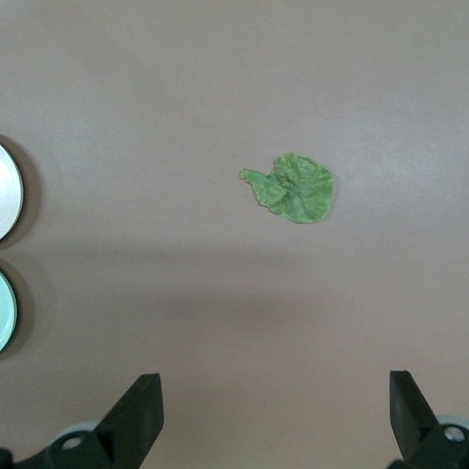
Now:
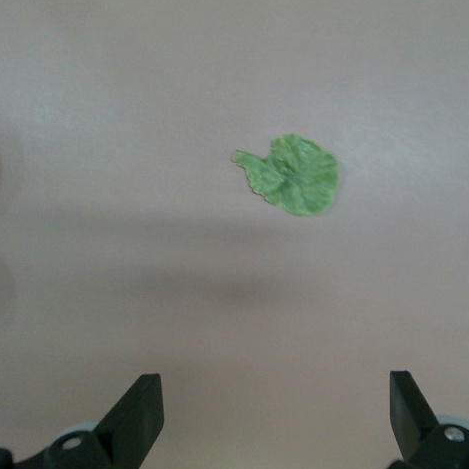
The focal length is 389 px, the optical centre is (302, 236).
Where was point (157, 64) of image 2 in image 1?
[174, 99]
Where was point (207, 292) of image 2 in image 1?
[222, 294]
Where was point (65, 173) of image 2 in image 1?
[98, 195]
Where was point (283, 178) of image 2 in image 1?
[285, 191]
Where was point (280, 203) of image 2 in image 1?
[283, 213]
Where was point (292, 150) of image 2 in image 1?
[292, 166]
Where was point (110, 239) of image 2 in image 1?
[136, 250]
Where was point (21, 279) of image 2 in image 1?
[61, 288]
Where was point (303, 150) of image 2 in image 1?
[302, 166]
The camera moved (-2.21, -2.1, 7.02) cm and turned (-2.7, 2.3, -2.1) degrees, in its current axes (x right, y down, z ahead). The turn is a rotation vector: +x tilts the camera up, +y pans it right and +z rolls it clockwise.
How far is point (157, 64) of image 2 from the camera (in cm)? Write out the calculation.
Same point in image 1: (174, 99)
Lens distortion: small
With the camera's turn undone = (174, 99) rotated by (2.7, -2.3, 2.1) degrees = (160, 71)
Parallax in y = 71 - 64 = 7 px, too small to triangulate
Depth ≈ 52.2 cm
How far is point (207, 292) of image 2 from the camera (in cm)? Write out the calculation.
Same point in image 1: (222, 294)
Lens distortion: small
With the camera's turn undone = (222, 294) rotated by (2.7, -2.3, 2.1) degrees = (204, 273)
Parallax in y = 273 - 292 = -19 px
Pixels from centre = 273 - 236 = 37 px
Depth = (focal length × move down - pixels from centre × move ahead) / parallax = (389 × (-2.1) - 37 × 7.02) / (-19) = (-816.9 - 259.74) / (-19) = -1076.64 / (-19) = 56.7 cm
